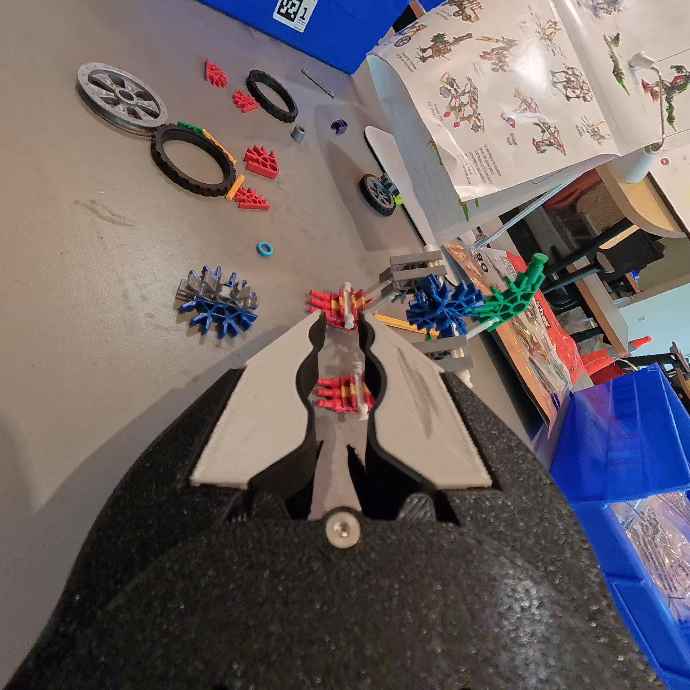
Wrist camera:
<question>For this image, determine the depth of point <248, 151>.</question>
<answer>It's about 20.2 centimetres away.</answer>
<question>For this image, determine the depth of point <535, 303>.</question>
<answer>It's about 48.2 centimetres away.</answer>
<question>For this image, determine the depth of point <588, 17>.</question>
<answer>It's about 23.0 centimetres away.</answer>
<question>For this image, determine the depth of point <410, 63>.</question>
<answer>It's about 21.5 centimetres away.</answer>
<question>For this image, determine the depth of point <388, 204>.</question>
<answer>It's about 30.3 centimetres away.</answer>
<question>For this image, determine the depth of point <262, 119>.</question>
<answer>It's about 23.4 centimetres away.</answer>
